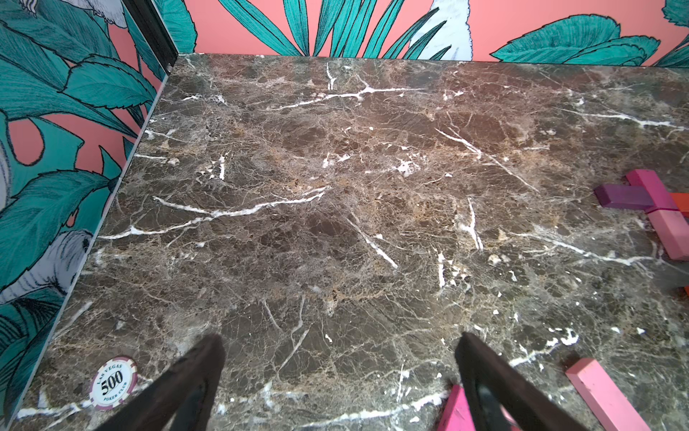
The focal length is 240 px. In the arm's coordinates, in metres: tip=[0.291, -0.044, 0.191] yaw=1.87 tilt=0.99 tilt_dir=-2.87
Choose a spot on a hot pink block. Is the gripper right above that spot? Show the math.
Hot pink block: at (455, 410)
Spot straight below the gripper: (330, 351)
Gap right in the picture ≈ 0.114 m
Gap up in the picture ≈ -0.044 m
Picture right, in the arm's axes = (cos(yaw), sin(yaw)) = (cos(1.87), sin(1.87)) = (-0.295, 0.956)
Picture up, in the arm's axes = (-sin(yaw), cos(yaw)) = (-0.956, -0.295)
Move = gap right × picture right + gap up × picture up = 0.114 × (-0.295, 0.956) + (-0.044) × (-0.956, -0.295) = (0.008, 0.122) m
New position = tip + move = (0.291, -0.044) + (0.008, 0.122) = (0.299, 0.078) m
Distance to move = √(0.008² + 0.122²) = 0.122 m
Lined up (within 0.02 m)? 0.122 ≥ 0.02, so no
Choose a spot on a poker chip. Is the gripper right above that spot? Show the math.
Poker chip: at (112, 381)
Spot straight below the gripper: (330, 351)
Gap right in the picture ≈ -0.207 m
Gap up in the picture ≈ -0.024 m
Picture right, in the arm's axes = (cos(yaw), sin(yaw)) = (cos(1.87), sin(1.87)) = (-0.295, 0.956)
Picture up, in the arm's axes = (-sin(yaw), cos(yaw)) = (-0.956, -0.295)
Move = gap right × picture right + gap up × picture up = -0.207 × (-0.295, 0.956) + (-0.024) × (-0.956, -0.295) = (0.084, -0.191) m
New position = tip + move = (0.291, -0.044) + (0.084, -0.191) = (0.375, -0.235) m
Distance to move = √(0.084² + (-0.191)²) = 0.209 m
Lined up (within 0.02 m)? 0.209 ≥ 0.02, so no
